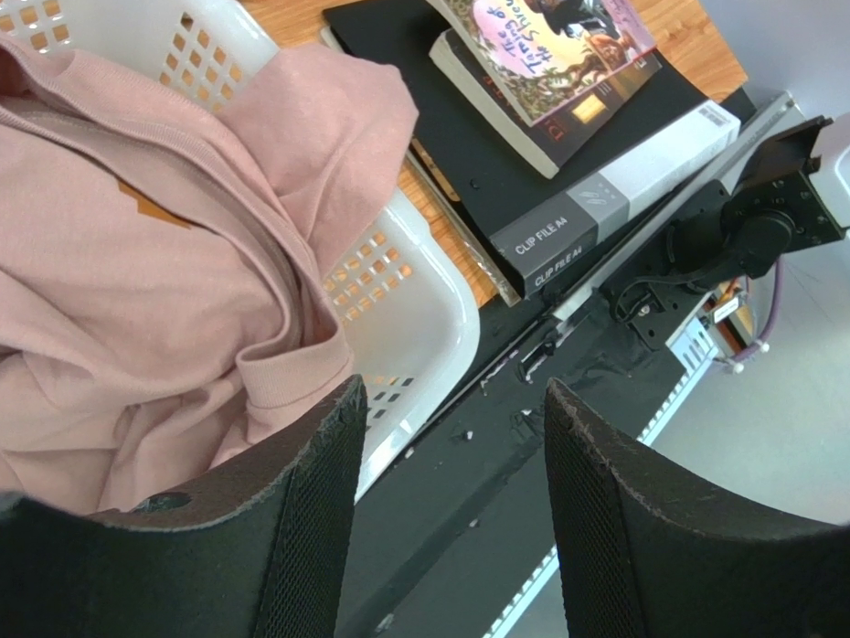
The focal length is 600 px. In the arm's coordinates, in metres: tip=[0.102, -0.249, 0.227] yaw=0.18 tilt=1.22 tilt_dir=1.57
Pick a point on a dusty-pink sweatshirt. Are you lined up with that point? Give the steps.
Dusty-pink sweatshirt: pixel (109, 230)
Where the gripper would land if lowered straight down: (281, 451)
Gap right in the picture ≈ -0.092 m
Gap up in the picture ≈ 0.070 m
Picture right, in the arm's axes = (cos(yaw), sin(yaw)) = (cos(0.18), sin(0.18)) = (0.984, 0.179)
Picture up, in the arm's axes = (-sin(yaw), cos(yaw)) = (-0.179, 0.984)
Move = gap right × picture right + gap up × picture up = -0.092 × (0.984, 0.179) + 0.070 × (-0.179, 0.984) = (-0.103, 0.052) m
Target = tip + move = (0.102, -0.249) + (-0.103, 0.052) = (-0.001, -0.197) m
Length of the move = √((-0.103)² + 0.052²) = 0.115 m
Lined up (within 0.02 m)? 0.115 ≥ 0.02, so no
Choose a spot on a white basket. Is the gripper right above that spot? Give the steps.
White basket: pixel (170, 29)
Where the gripper would land if lowered straight down: (281, 451)
Gap right in the picture ≈ -0.088 m
Gap up in the picture ≈ 0.188 m
Picture right, in the arm's axes = (cos(yaw), sin(yaw)) = (cos(0.18), sin(0.18)) = (0.984, 0.179)
Picture up, in the arm's axes = (-sin(yaw), cos(yaw)) = (-0.179, 0.984)
Move = gap right × picture right + gap up × picture up = -0.088 × (0.984, 0.179) + 0.188 × (-0.179, 0.984) = (-0.120, 0.169) m
Target = tip + move = (0.102, -0.249) + (-0.120, 0.169) = (-0.018, -0.080) m
Length of the move = √((-0.120)² + 0.169²) = 0.207 m
Lined up (within 0.02 m)? 0.207 ≥ 0.02, so no
